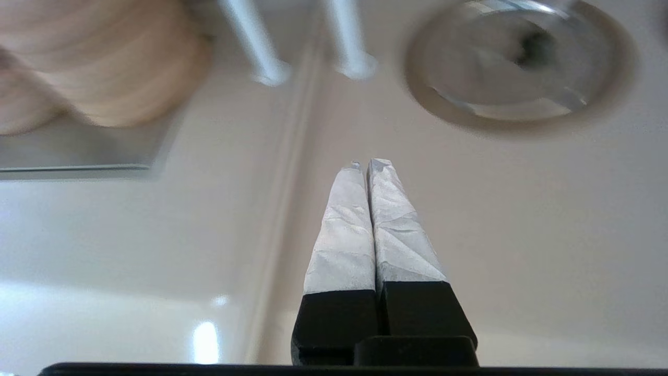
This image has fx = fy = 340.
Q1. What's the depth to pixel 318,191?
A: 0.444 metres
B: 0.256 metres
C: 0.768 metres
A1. A

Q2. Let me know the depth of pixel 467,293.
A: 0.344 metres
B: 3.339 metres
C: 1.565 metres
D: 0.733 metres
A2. A

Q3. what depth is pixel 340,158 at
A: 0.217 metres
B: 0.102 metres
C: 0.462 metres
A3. C

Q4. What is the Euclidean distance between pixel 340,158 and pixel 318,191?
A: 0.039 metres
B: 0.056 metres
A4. B

